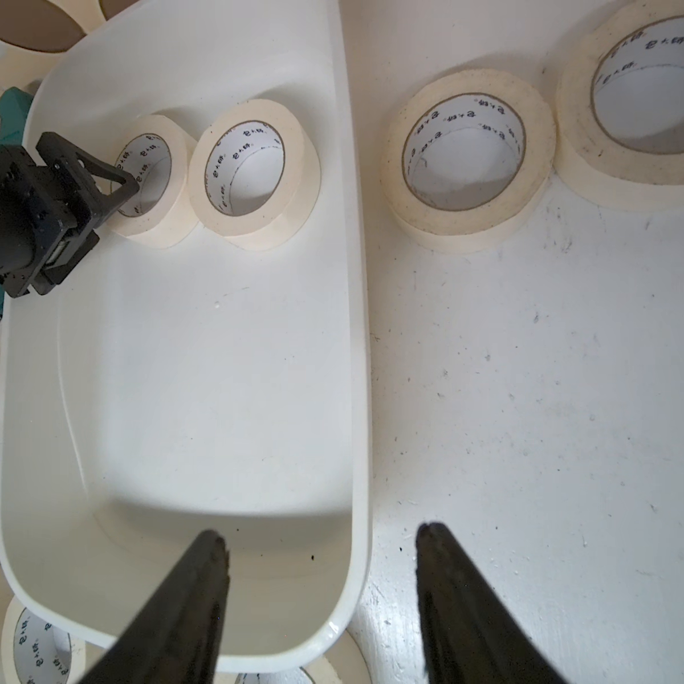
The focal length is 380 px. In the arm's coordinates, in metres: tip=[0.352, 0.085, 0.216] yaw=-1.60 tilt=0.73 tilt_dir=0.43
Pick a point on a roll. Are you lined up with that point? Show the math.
Roll: at (255, 169)
Spot straight below the gripper: (415, 458)
Gap right in the picture: about -0.137 m
Gap up in the picture: about 0.243 m
Picture right, in the arm's axes = (cos(yaw), sin(yaw)) = (cos(-1.60), sin(-1.60)) = (-0.029, -1.000)
Picture up, in the arm's axes = (-sin(yaw), cos(yaw)) = (1.000, -0.029)
Move = gap right * picture right + gap up * picture up = -0.137 * (-0.029, -1.000) + 0.243 * (1.000, -0.029) = (0.247, 0.130) m
New position = tip + move = (0.352, 0.085) + (0.247, 0.130) = (0.599, 0.215) m
Distance to move = sqrt(0.247^2 + 0.130^2) = 0.279 m
Lined up (within 0.02 m)? 0.279 >= 0.02, so no
